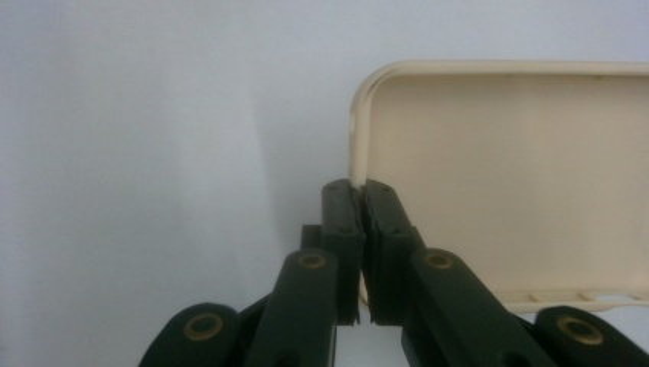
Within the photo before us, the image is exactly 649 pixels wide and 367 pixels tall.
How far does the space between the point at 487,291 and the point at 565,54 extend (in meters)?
0.225

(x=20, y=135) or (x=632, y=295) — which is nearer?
(x=20, y=135)

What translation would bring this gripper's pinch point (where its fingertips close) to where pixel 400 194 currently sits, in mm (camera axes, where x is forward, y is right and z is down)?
(39, 26, -1)

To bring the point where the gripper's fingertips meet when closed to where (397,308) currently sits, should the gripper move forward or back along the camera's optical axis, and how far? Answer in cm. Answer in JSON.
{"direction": "back", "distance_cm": 3.5}

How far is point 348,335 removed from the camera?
15.6cm

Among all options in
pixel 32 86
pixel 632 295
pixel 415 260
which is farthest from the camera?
pixel 632 295

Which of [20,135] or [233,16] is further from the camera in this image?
[233,16]

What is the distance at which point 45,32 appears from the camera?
0.153 meters

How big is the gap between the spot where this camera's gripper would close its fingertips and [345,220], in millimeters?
29

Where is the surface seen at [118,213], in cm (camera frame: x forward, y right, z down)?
(14.6, -9.1, 1.3)

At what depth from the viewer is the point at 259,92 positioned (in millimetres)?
168

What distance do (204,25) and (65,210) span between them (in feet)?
0.356

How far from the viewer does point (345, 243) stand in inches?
3.05

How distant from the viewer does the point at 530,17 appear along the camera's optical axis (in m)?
0.214

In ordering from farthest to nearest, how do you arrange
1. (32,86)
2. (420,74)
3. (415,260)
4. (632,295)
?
(632,295) → (32,86) → (420,74) → (415,260)

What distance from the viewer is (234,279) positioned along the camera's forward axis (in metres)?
0.151

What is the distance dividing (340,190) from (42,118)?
13.9 cm

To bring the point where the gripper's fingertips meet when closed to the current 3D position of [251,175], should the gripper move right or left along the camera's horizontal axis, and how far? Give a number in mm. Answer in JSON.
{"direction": "left", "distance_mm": 44}

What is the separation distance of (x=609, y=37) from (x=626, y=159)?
119mm

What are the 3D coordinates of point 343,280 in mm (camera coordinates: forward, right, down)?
(78, 5, 23)

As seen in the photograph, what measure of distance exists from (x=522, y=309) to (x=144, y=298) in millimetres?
171

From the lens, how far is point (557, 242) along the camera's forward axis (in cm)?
16.5

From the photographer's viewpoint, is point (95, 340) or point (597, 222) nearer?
point (95, 340)

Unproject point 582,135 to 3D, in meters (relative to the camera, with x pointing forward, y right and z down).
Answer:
(0.156, 0.122, -0.023)

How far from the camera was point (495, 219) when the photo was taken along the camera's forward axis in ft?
0.527

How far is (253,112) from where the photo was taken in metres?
0.166
